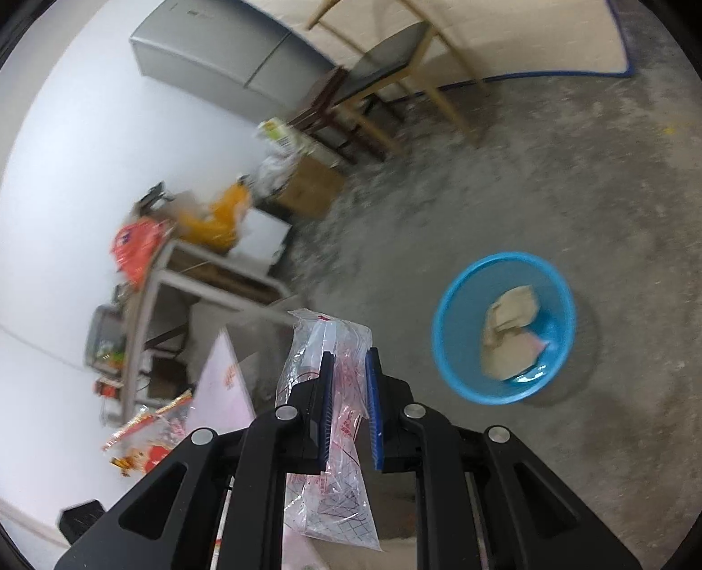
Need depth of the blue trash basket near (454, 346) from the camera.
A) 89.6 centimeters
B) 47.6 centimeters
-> B
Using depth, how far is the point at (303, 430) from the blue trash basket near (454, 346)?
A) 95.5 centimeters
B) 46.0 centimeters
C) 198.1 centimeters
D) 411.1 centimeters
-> B
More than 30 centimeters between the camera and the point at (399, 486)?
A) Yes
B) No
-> A
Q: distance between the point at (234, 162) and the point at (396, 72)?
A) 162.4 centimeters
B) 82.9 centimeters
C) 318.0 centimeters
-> A
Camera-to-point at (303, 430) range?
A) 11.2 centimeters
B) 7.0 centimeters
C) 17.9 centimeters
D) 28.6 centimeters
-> B
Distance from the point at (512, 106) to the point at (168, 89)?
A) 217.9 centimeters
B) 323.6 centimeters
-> A
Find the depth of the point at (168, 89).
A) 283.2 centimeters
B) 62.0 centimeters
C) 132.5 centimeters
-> C
